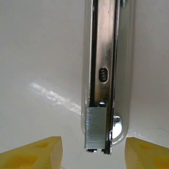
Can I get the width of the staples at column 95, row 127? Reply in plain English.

The estimated width of the staples at column 95, row 127 is 1.2cm.

